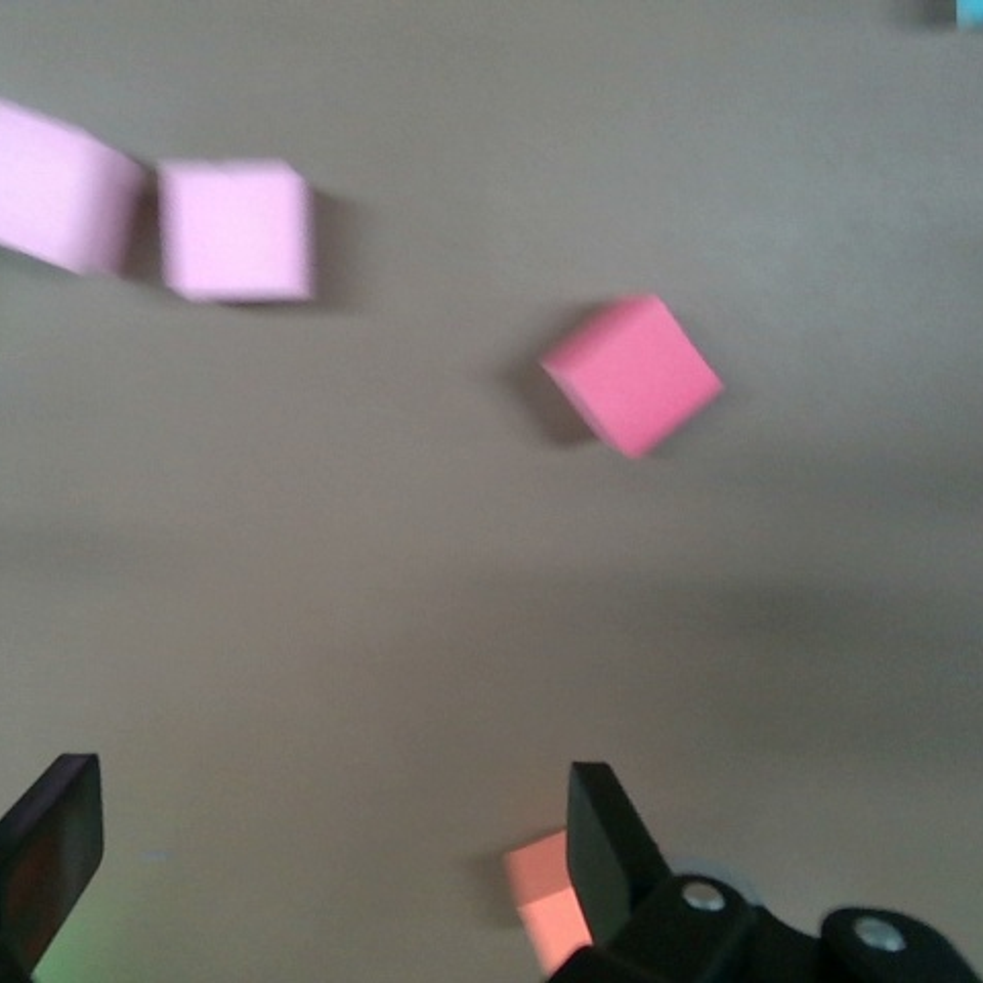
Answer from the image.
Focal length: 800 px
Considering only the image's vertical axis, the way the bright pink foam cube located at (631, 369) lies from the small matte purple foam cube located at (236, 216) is down.
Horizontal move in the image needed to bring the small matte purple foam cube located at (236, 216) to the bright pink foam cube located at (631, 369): right.
